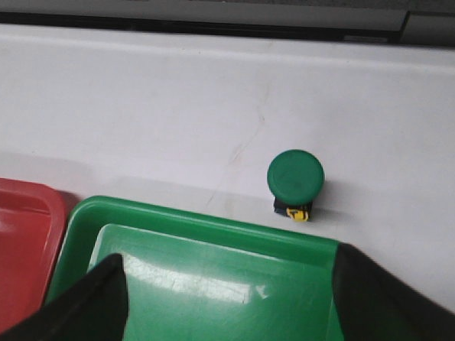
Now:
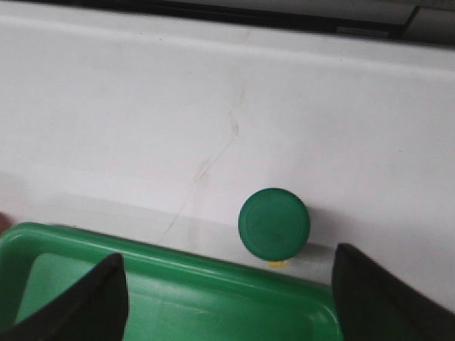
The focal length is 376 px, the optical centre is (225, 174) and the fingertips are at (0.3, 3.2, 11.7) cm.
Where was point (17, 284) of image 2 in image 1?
[87, 248]
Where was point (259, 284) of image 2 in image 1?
[284, 238]
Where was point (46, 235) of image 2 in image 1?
[112, 205]
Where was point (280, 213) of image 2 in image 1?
[300, 166]
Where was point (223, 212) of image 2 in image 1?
[253, 187]
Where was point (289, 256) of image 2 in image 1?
[308, 203]
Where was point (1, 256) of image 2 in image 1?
[77, 223]
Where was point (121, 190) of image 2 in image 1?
[169, 172]
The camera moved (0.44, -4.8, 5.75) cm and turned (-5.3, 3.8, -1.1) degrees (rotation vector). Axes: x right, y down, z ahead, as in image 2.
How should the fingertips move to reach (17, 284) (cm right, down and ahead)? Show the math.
Same point in image 1: (87, 248)
Lens distortion: small
Corrected for the turn = (87, 248) rotated by (5.3, -3.8, 1.1) degrees = (59, 211)
Disparity in y = 211 − 284 = -73 px
Pixels from centre = 211 − 174 = 37 px
Depth = (focal length × move down − pixels from centre × move ahead) ÷ disparity = (376 × (-4.8) − 37 × 5.75) ÷ (-73) = (-1804.8 − 212.75) ÷ (-73) = -2017.55 ÷ (-73) = 27.6 cm
Right of the camera ≈ -15.1 cm
Down from the camera ≈ 7.9 cm
Offset = (right, down, depth) − fingertips = (-15.1, 7.9, 27.6) − (0.3, 3.2, 11.7) = (-15.4, 4.7, 15.9) cm
Is that point where the fingertips would close? no
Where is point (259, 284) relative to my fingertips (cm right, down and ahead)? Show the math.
Same point in image 1: (284, 238)
Lens distortion: small
Corrected for the turn = (284, 238) rotated by (5.3, -3.8, 1.1) degrees = (257, 203)
Disparity in y = 203 − 284 = -81 px
Pixels from centre = 203 − 174 = 29 px
Depth = (focal length × move down − pixels from centre × move ahead) ÷ disparity = (376 × (-4.8) − 29 × 5.75) ÷ (-81) = (-1804.8 − 166.75) ÷ (-81) = -1971.55 ÷ (-81) = 24.3 cm
Right of the camera = (x − centre x) × depth ÷ focal length = (259 − 225) × 24.3 ÷ 376 = 2.2 cm
Down from the camera = (y − centre y) × depth ÷ focal length = (284 − 174) × 24.3 ÷ 376 = 7.1 cm
Offset = (right, down, depth) − fingertips = (2.2, 7.1, 24.3) − (0.3, 3.2, 11.7) = (1.9, 3.9, 12.6) cm
Is that point where the fingertips would close? no
